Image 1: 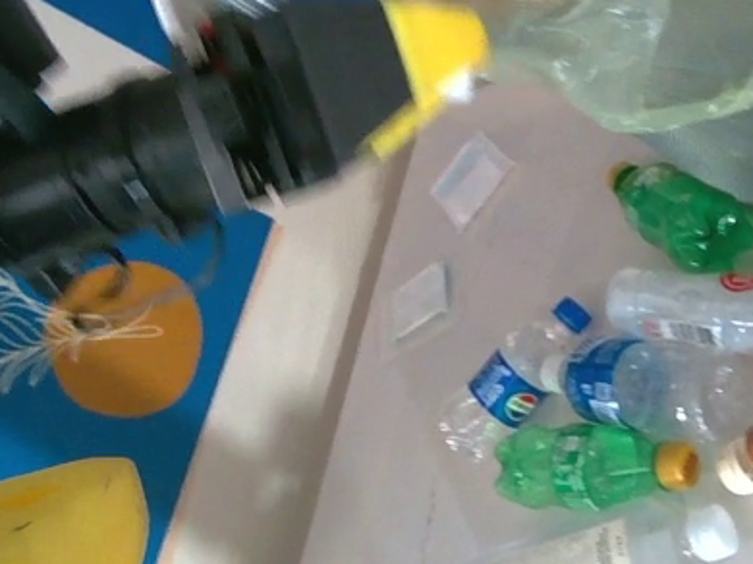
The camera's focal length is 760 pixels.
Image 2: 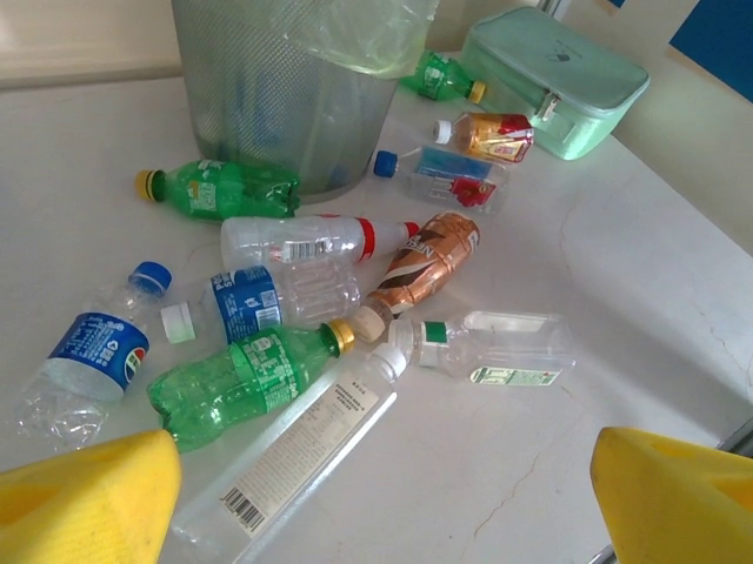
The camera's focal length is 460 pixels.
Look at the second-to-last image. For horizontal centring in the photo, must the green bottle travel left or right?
left

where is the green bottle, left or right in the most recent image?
left

